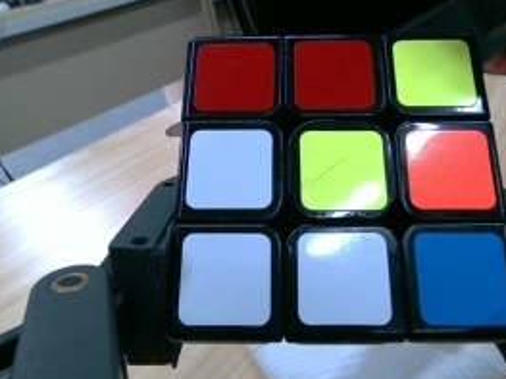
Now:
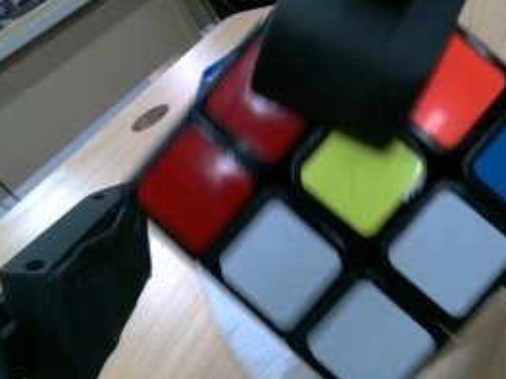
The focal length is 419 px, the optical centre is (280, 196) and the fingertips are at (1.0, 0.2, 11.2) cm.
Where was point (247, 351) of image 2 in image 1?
[279, 365]
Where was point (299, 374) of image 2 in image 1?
out of view
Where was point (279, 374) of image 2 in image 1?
out of view
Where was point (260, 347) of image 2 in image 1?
[296, 363]
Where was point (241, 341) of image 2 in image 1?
[275, 357]
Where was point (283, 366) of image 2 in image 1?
out of view
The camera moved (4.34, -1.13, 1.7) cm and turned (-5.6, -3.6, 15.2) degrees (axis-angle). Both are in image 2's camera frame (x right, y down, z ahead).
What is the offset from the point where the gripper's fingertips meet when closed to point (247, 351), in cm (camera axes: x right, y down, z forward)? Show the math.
Same point in image 1: (279, 365)
Lens distortion: small
Corrected for the turn = (279, 365) rotated by (5.6, 3.6, -15.2) degrees = (343, 311)
Disparity in x = 343 − 247 = 96 px
Pixels from centre = 343 − 280 = 63 px
Depth = (focal length × move right − pixels from centre × move ahead) / disparity = (419 × 4.34 − 63 × 1.7) / 96 = (1818.46 − 107.1) / 96 = 1711.36 / 96 = 17.8 cm
Right of the camera = (x − centre x) × depth / focal length = (247 − 280) × 17.8 / 419 = -1.4 cm
Down from the camera = (y − centre y) × depth / focal length = (351 − 196) × 17.8 / 419 = 6.6 cm
From the fingertips = (right, down, depth) − fingertips = (-1.4, 6.6, 17.8) − (1.0, 0.2, 11.2) = (-2.4, 6.4, 6.6) cm
Between the fingers? no
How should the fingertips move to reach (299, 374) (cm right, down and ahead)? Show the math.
Same point in image 1: out of view, so can't triangulate
Depth by eye ≈ 16.5 cm
Right of the camera = (x − centre x) × depth / focal length = (299 − 280) × 16.5 / 419 = 0.7 cm
Down from the camera = (y − centre y) × depth / focal length = (374 − 196) × 16.5 / 419 = 7.0 cm
From the fingertips = (right, down, depth) − fingertips = (0.7, 7.0, 16.5) − (1.0, 0.2, 11.2) = (-0.3, 6.8, 5.3) cm
Between the fingers? no
